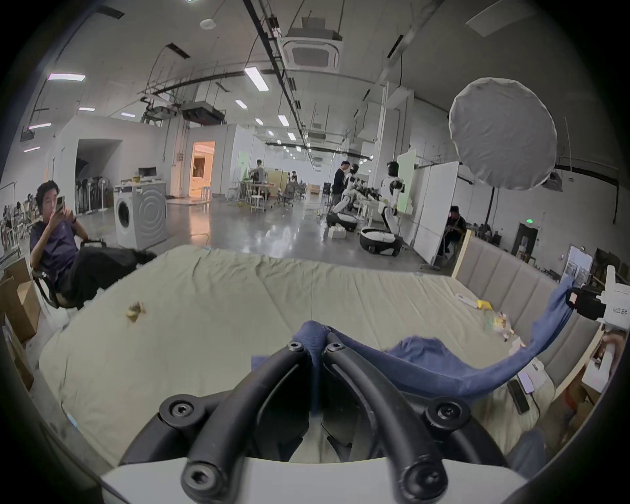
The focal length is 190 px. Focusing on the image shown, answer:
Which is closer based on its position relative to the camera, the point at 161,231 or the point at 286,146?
the point at 161,231

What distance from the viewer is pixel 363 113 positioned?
5.709 metres

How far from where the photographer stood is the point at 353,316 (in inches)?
26.63

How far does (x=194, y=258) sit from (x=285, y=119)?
7.523 m

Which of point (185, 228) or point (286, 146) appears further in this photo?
point (286, 146)

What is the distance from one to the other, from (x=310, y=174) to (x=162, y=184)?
5.764 meters

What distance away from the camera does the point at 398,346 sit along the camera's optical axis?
53.2 centimetres

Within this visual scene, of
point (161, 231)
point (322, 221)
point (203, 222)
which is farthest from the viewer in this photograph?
point (322, 221)

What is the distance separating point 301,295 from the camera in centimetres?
76.6

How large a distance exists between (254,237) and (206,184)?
5066mm

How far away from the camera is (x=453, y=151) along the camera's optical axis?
556.4 centimetres

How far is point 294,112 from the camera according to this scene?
5725mm

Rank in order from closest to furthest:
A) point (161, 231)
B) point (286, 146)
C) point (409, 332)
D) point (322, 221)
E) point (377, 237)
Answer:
point (409, 332)
point (161, 231)
point (377, 237)
point (322, 221)
point (286, 146)

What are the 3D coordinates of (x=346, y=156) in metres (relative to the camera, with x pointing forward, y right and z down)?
(6.669, 1.209, -3.816)

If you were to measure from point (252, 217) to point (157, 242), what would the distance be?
2585 millimetres

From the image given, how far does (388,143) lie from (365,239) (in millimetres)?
4249

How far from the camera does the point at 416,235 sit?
3.446 metres

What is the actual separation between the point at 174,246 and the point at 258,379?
2699mm

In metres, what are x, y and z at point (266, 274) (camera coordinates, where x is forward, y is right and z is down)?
(0.887, -0.235, 0.105)

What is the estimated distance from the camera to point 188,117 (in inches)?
172.12

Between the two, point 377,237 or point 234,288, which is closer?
point 234,288

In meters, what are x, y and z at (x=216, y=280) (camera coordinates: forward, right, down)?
(0.749, -0.435, 0.121)

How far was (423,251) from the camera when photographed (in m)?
3.075
